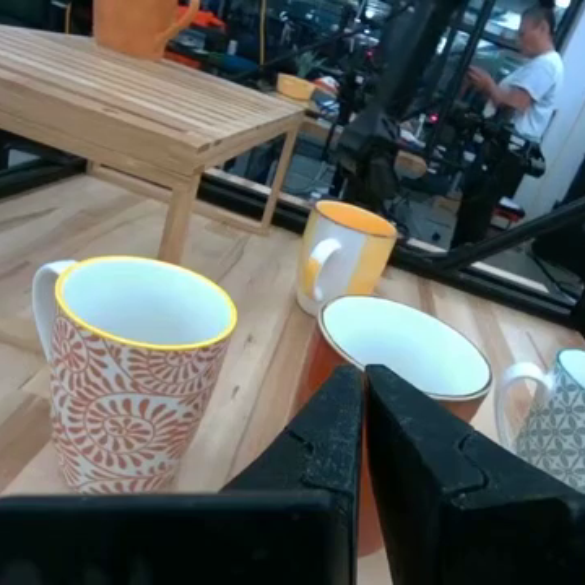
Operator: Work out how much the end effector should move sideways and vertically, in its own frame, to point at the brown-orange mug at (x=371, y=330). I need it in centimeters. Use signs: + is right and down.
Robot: (2.1, 5.9)
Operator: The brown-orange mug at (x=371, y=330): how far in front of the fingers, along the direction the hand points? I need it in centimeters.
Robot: 16.7
